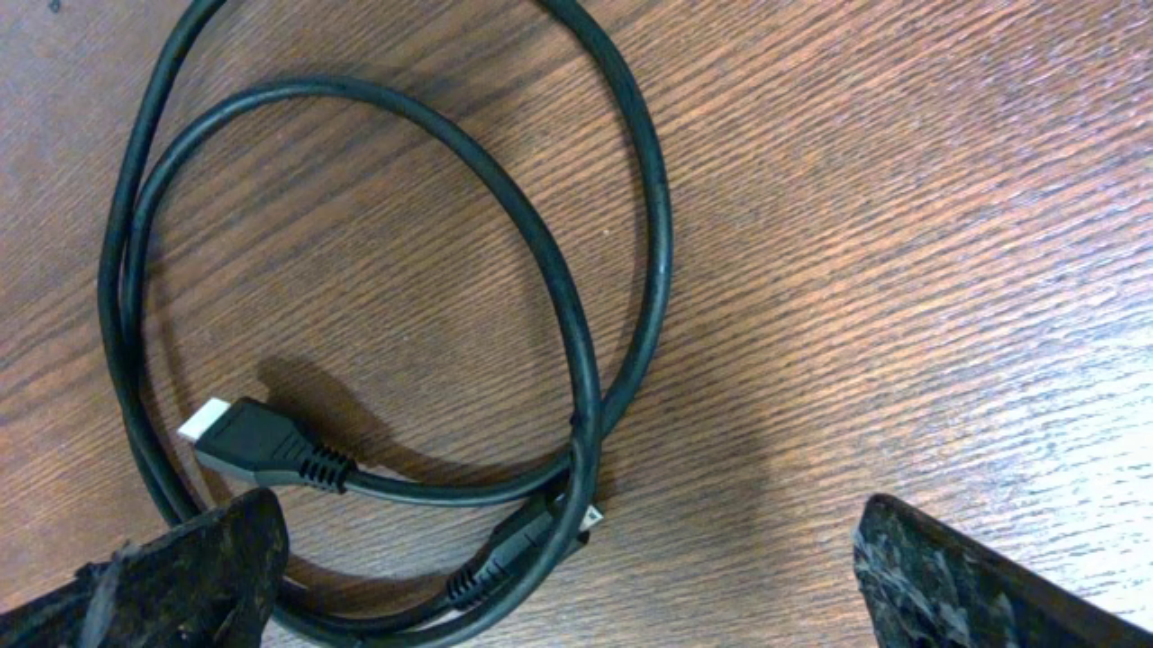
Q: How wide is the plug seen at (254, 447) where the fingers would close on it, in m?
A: About 0.019 metres
